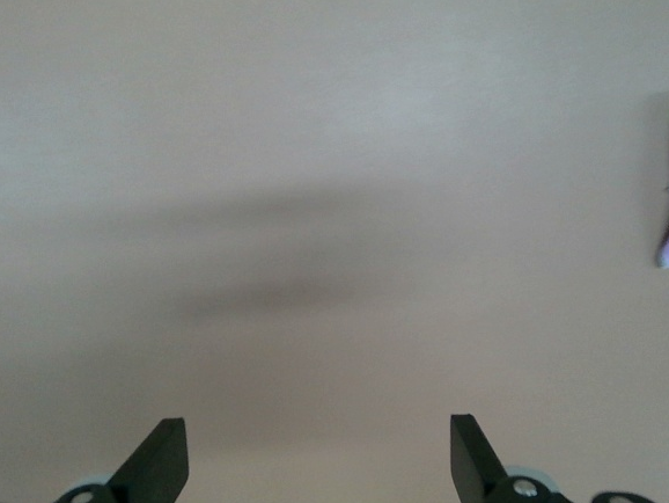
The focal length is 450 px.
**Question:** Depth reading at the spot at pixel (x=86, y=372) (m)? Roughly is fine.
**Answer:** In camera coordinates, the spot at pixel (x=86, y=372) has a depth of 0.57 m.

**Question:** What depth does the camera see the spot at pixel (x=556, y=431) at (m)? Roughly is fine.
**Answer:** The spot at pixel (x=556, y=431) is at a depth of 0.57 m.

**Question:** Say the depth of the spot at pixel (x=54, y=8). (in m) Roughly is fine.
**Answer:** Looking through the camera, the spot at pixel (x=54, y=8) is about 0.48 m away.

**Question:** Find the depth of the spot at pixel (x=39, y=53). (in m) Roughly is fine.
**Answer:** The spot at pixel (x=39, y=53) has a depth from the camera of 0.49 m.

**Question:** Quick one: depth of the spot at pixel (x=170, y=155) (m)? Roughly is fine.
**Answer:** The camera is separated from the spot at pixel (x=170, y=155) by 0.51 m.

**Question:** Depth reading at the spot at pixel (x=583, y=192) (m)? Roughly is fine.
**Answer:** The estimated depth of the spot at pixel (x=583, y=192) from the camera is 0.50 m.

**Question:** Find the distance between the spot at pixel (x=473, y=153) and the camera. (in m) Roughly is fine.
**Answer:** In camera coordinates, the spot at pixel (x=473, y=153) has a depth of 0.50 m.

